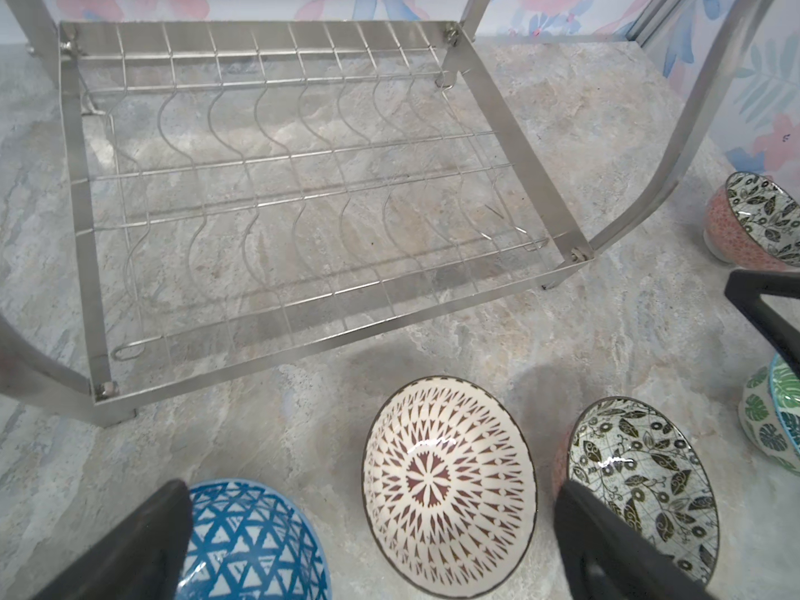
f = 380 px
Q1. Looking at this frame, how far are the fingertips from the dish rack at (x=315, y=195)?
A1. 29.9 cm

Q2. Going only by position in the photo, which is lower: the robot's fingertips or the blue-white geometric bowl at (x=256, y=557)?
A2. the blue-white geometric bowl at (x=256, y=557)

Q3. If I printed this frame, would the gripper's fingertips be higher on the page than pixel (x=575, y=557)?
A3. yes

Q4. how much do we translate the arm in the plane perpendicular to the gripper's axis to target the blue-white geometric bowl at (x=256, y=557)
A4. left 7.3 cm and down 15.8 cm

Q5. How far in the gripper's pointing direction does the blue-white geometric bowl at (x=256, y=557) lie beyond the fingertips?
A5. 7.8 cm

